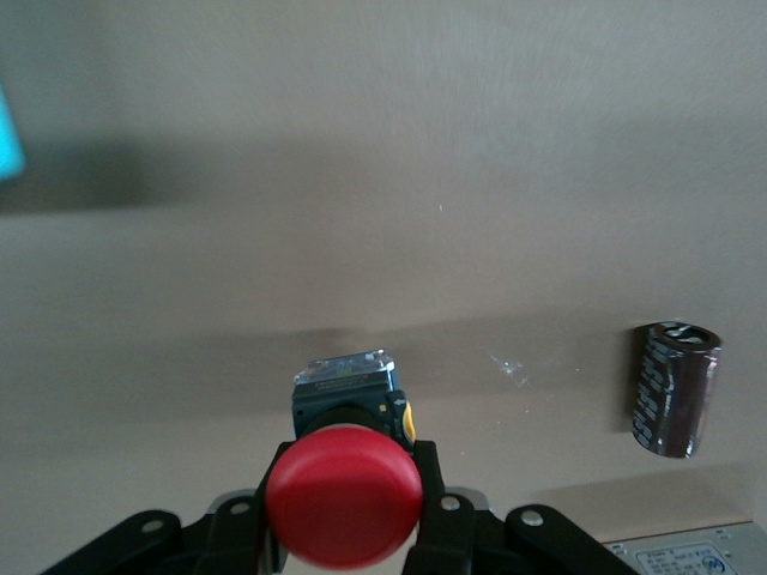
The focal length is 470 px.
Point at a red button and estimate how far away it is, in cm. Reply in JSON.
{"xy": [344, 494], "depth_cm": 11.7}
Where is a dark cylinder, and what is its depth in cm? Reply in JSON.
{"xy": [680, 353], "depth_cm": 20.7}
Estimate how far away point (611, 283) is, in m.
0.219
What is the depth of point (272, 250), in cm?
19.9
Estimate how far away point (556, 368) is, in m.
0.232
